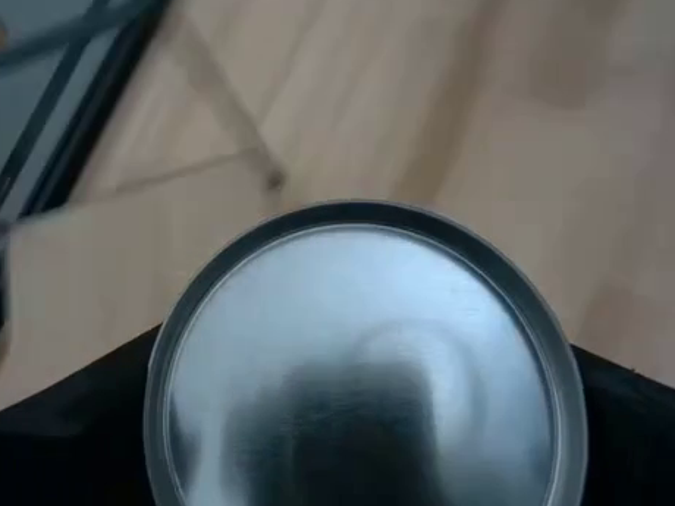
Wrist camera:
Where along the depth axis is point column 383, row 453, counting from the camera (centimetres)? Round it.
8 centimeters.
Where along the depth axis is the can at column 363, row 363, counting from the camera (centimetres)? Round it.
8 centimeters.
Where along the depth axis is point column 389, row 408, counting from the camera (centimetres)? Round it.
8 centimeters.
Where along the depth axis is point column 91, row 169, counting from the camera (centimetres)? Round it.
38 centimeters.
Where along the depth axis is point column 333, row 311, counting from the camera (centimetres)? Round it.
9 centimeters.
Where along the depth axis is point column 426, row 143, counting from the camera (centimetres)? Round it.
34 centimeters.
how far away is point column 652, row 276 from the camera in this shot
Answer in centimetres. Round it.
30 centimeters.
